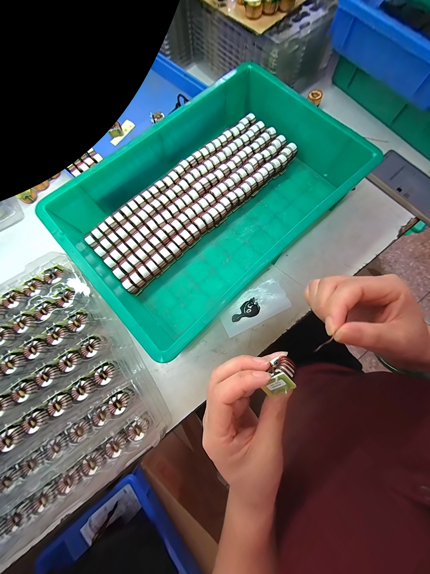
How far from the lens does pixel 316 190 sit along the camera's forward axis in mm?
359

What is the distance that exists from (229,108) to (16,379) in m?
0.564

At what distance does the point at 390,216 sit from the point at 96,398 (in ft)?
1.846

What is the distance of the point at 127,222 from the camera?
1.043 feet

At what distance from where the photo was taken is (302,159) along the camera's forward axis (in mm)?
366

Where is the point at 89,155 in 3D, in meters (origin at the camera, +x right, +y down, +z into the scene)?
(-0.230, -0.242, 0.349)

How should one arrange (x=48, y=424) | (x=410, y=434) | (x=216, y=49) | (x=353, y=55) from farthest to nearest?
1. (x=216, y=49)
2. (x=353, y=55)
3. (x=48, y=424)
4. (x=410, y=434)

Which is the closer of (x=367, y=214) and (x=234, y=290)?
(x=234, y=290)

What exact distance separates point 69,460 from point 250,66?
0.656 metres

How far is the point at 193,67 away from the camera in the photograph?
0.454 m

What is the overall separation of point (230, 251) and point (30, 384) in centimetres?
33.9

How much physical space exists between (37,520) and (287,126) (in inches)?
26.00

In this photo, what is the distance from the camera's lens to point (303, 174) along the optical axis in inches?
14.60

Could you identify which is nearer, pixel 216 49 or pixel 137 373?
pixel 137 373

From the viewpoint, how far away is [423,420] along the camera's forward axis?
6.33 inches

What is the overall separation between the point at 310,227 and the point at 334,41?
354mm

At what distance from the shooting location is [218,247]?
33.3cm

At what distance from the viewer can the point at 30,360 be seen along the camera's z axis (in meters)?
0.253

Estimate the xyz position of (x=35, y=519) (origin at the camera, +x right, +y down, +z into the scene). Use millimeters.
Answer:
(-208, 269, 219)

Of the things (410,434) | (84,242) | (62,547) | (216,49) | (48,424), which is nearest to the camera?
(410,434)

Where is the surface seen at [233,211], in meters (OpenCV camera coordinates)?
(0.034, -0.137, 0.347)

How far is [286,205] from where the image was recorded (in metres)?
0.355

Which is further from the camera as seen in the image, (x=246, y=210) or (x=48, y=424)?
(x=246, y=210)
